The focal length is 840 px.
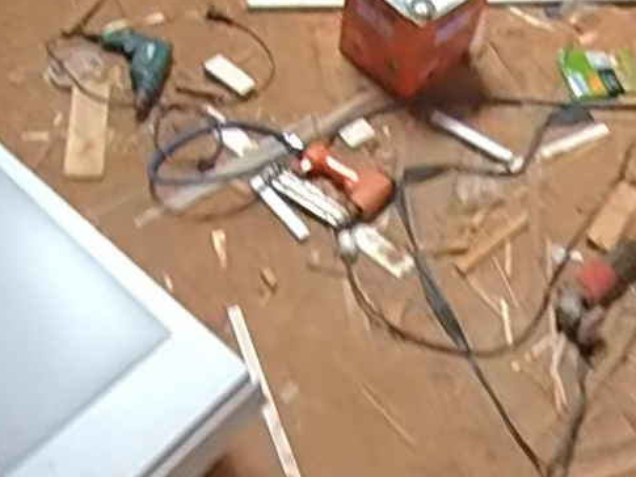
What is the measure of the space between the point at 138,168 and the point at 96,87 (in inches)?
9.46

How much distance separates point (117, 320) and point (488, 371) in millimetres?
682

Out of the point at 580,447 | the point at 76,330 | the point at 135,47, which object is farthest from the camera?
the point at 135,47

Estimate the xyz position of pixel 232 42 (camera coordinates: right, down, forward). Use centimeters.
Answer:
(-19.8, -45.1, 192.5)

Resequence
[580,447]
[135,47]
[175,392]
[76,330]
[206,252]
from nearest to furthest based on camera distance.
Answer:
[175,392]
[76,330]
[580,447]
[206,252]
[135,47]

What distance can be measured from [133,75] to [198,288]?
52.8 cm

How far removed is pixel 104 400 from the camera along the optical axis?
1.183m

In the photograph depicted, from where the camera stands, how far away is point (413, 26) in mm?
1778

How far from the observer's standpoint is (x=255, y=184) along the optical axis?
1.715 m

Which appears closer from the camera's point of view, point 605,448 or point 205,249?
point 605,448

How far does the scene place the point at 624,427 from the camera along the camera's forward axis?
151.6 centimetres

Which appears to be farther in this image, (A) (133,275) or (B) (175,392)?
(A) (133,275)

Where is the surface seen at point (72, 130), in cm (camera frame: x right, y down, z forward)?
(-51.1, -22.5, 173.2)

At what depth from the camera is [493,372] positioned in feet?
5.120

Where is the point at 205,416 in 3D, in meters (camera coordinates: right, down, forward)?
(-0.160, 0.250, 1.192)

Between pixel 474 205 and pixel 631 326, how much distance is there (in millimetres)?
381

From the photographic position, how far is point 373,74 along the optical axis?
73.60 inches

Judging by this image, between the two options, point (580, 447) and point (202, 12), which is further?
point (202, 12)

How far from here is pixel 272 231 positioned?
166.0cm

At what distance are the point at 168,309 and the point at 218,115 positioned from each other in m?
0.649

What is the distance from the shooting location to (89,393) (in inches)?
49.68

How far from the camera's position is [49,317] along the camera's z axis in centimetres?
136.3

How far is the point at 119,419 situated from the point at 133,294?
225mm
